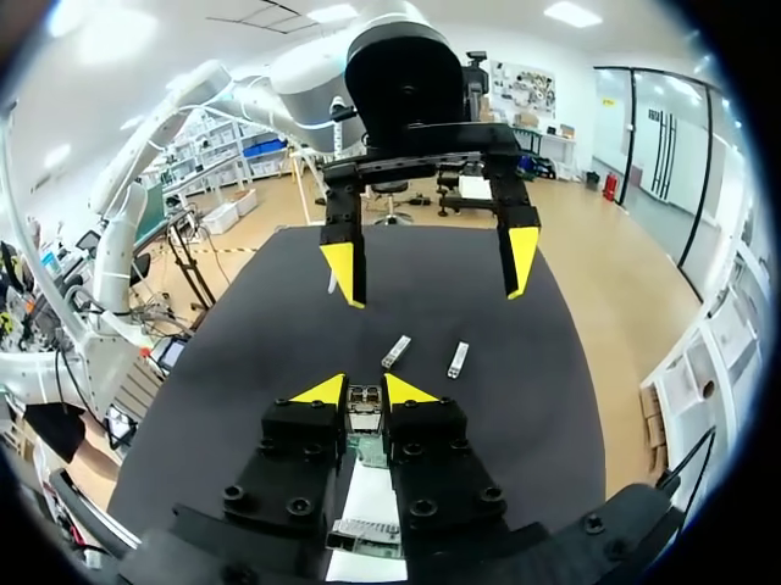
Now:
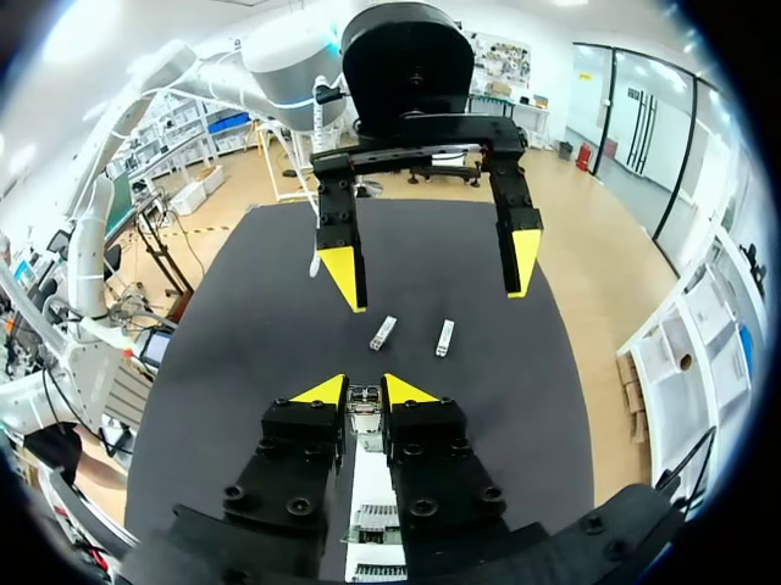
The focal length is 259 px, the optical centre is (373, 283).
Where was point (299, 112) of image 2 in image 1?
[322, 133]
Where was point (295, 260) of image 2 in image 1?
[316, 278]
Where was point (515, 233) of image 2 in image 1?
[511, 230]
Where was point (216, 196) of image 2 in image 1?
[248, 219]
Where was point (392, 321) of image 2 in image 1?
[406, 340]
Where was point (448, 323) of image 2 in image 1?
[462, 345]
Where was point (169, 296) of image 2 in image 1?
[194, 310]
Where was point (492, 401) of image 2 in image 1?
[502, 425]
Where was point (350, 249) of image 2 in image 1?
[350, 245]
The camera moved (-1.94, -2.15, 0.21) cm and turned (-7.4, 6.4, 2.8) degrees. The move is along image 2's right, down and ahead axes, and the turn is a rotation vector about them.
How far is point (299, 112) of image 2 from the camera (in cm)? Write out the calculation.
Match in image 1: (322, 133)
Lens distortion: too large to triangulate
Estimated depth: about 25.3 cm
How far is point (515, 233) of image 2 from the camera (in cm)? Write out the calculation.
Match in image 1: (511, 230)
Lens distortion: too large to triangulate
Estimated depth: about 12.2 cm
